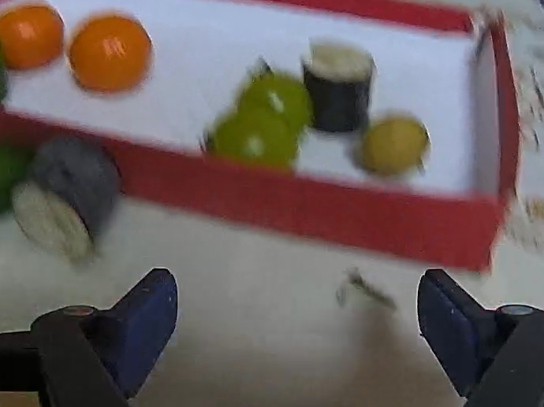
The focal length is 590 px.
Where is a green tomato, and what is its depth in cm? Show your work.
Location: (257, 136)
Edge pixels: (213, 129), (297, 143)
Apparent size = sqrt((297 - 213)^2 + (143 - 129)^2) = 85 px
Real size ≈ 3.4 cm
Distance = focal length * real size / apparent size = 590 * 3.4 / 85 = 23.6 cm
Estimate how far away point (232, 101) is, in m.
0.306
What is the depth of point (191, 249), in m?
0.215
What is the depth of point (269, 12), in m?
0.377
